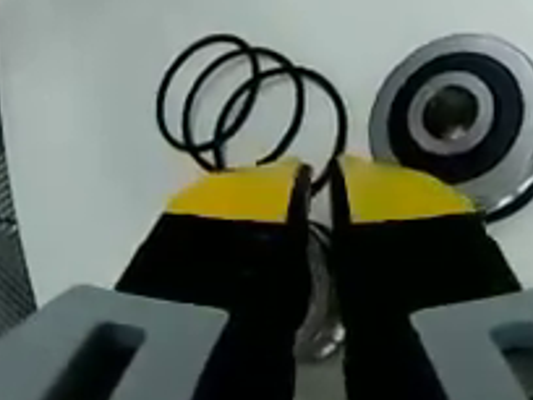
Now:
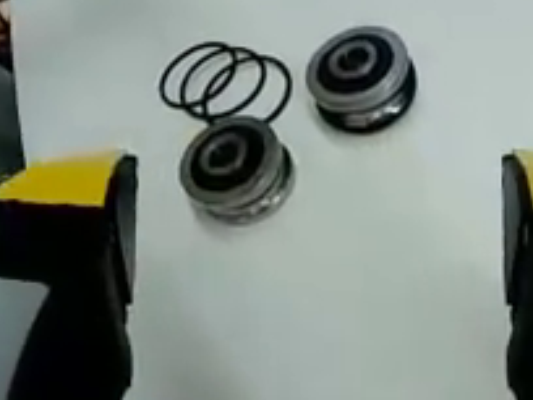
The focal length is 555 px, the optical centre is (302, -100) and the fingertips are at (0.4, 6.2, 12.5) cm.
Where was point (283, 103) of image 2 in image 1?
[335, 158]
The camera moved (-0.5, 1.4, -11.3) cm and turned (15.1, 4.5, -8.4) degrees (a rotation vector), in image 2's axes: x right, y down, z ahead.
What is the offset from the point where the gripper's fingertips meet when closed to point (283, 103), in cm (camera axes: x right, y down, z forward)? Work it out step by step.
Same point in image 1: (335, 158)
Lens distortion: significant, but it mostly cancels in the depth
With the camera's turn undone = (335, 158) rotated by (-15.1, -4.5, 8.4) degrees = (236, 365)
Disparity in y = 365 − 103 = 262 px
Pixels from centre = 365 − (-100) = 465 px
Depth = (focal length × move down − pixels from centre × move ahead) / disparity = (555 × 1.4 − 465 × (-11.3)) / 262 = (777 − (-5254.5)) / 262 = 6031.5 / 262 = 23.0 cm
Right of the camera ≈ -0.8 cm
Down from the camera ≈ 8.8 cm
From the fingertips = (right, down, depth) − fingertips = (-0.8, 8.8, 23.0) − (0.4, 6.2, 12.5) = (-1.2, 2.6, 10.5) cm
Is that point where the fingertips would close? no
